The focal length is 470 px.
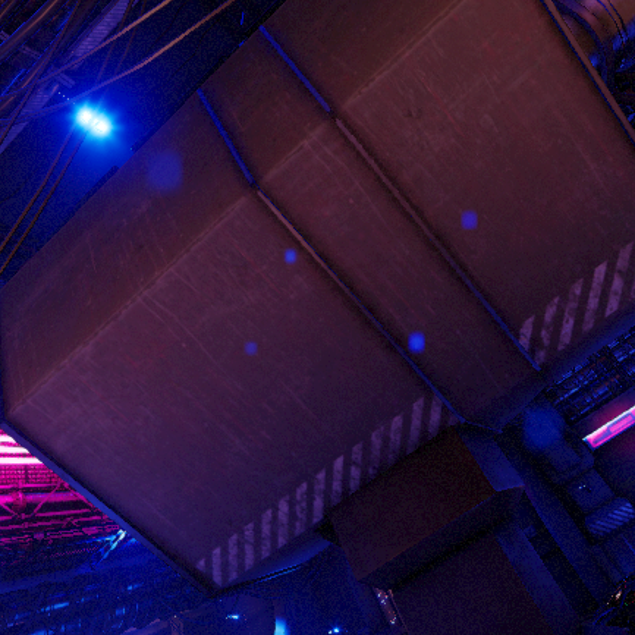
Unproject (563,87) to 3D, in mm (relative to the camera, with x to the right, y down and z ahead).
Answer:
(3207, -2992, 5747)

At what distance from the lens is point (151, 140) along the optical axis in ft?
26.8

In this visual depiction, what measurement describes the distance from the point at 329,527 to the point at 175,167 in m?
6.94

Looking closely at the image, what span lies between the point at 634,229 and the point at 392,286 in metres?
3.50

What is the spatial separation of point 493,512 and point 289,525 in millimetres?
3506

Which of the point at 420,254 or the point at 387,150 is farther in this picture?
the point at 420,254

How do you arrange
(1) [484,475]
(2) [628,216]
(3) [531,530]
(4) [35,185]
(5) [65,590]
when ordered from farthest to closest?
(3) [531,530] > (5) [65,590] > (4) [35,185] > (1) [484,475] > (2) [628,216]

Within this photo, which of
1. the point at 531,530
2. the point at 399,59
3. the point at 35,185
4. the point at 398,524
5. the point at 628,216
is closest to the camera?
the point at 399,59

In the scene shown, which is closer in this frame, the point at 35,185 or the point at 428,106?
the point at 428,106

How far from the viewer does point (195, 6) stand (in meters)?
11.8

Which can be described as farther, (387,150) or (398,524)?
(398,524)

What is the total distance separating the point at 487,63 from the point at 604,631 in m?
9.10

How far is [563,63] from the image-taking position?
5.65m

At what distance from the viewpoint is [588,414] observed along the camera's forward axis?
1222 inches

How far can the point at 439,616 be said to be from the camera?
7.39 meters

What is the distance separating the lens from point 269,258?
684cm

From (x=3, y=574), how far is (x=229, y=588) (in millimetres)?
12991

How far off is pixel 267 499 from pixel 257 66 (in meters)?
7.15

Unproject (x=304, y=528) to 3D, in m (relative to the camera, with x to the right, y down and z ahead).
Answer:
(-0.20, 3.71, 8.54)

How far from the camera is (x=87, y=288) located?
793 cm

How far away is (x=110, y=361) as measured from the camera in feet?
25.0

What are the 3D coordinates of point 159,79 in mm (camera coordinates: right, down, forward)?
(-4297, -6545, 12820)

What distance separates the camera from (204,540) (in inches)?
345
